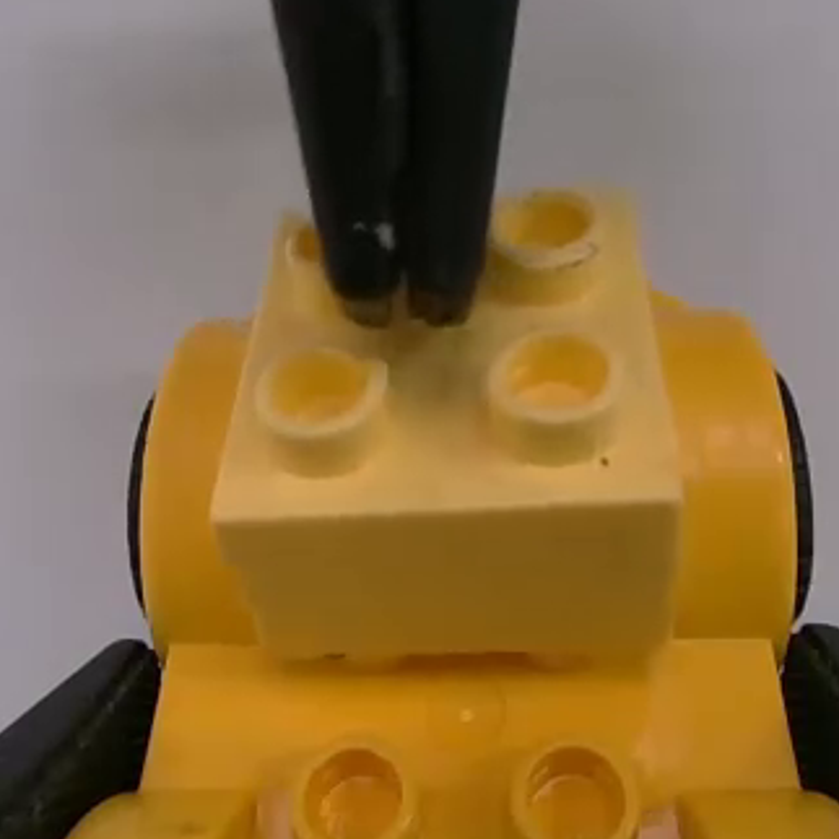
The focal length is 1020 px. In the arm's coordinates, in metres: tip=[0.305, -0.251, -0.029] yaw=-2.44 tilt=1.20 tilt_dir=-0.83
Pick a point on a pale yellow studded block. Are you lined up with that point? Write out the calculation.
Pale yellow studded block: at (458, 564)
Going straight down, the gripper lands at: (471, 694)
Error right in the image ~ 0.002 m
Error up in the image ~ -0.002 m
Image right, in the arm's axes = (cos(yaw), sin(yaw)) = (cos(-2.44), sin(-2.44)) = (-0.764, -0.645)
Image up, in the arm's axes = (-sin(yaw), cos(yaw)) = (0.645, -0.764)
Move = error right * image right + error up * image up = 0.002 * (-0.764, -0.645) + (-0.002) * (0.645, -0.764) = (-0.003, 0.000) m
Goal = tip + move = (0.305, -0.251) + (-0.003, 0.000) = (0.302, -0.251) m
Length of the move = sqrt((-0.003)**2 + 0.000**2) = 0.003 m
Lined up (within 0.02 m)? 0.003 < 0.02, so yes
